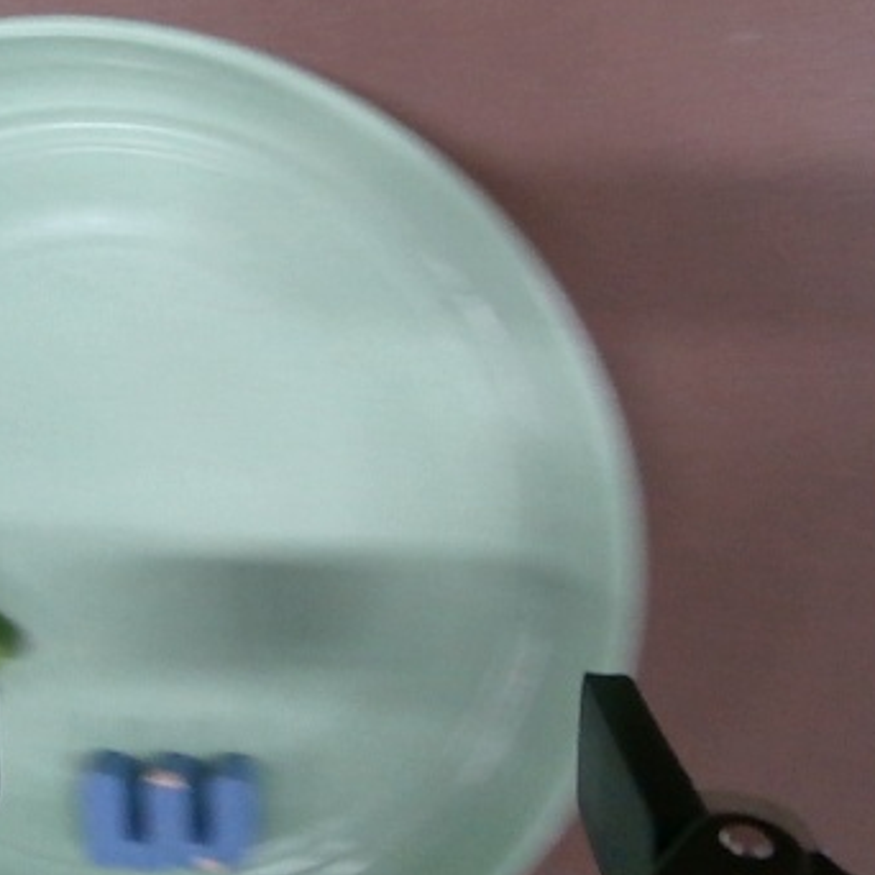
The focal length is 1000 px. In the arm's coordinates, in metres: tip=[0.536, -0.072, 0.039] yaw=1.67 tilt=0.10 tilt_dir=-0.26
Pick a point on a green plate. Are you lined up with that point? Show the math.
Green plate: pixel (93, 318)
Where the gripper would land: (305, 619)
Gap right in the image: about -0.040 m
Gap up in the image: about 0.063 m
Image right, in the arm's axes = (cos(yaw), sin(yaw)) = (cos(1.67), sin(1.67)) = (-0.099, 0.995)
Image up, in the arm's axes = (-sin(yaw), cos(yaw)) = (-0.995, -0.099)
Move = gap right * image right + gap up * image up = -0.040 * (-0.099, 0.995) + 0.063 * (-0.995, -0.099) = (-0.059, -0.046) m
Goal = tip + move = (0.536, -0.072) + (-0.059, -0.046) = (0.477, -0.118) m
Distance to move = sqrt((-0.059)^2 + (-0.046)^2) = 0.075 m
Lined up (within 0.02 m)? 0.075 >= 0.02, so no
